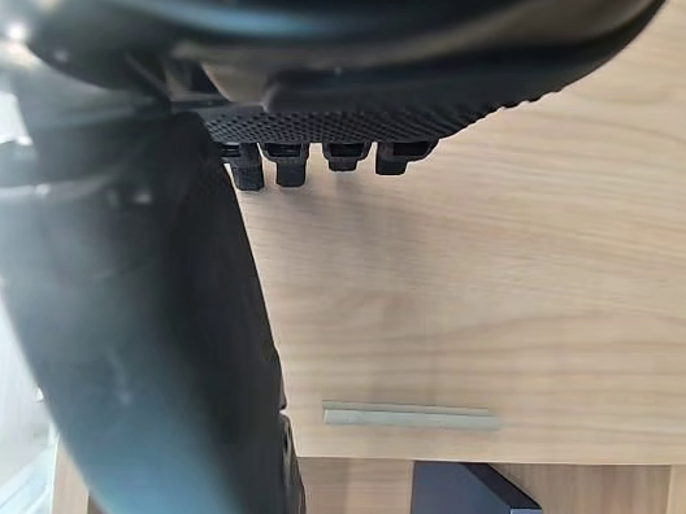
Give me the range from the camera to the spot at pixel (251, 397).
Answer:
About 7.0 cm.
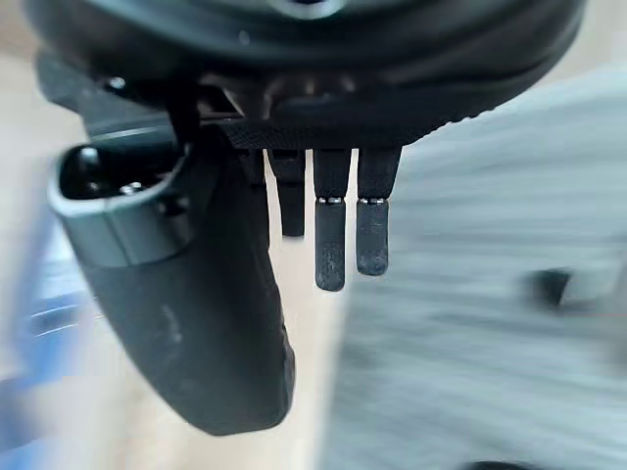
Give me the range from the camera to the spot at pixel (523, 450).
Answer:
About 46.3 cm.
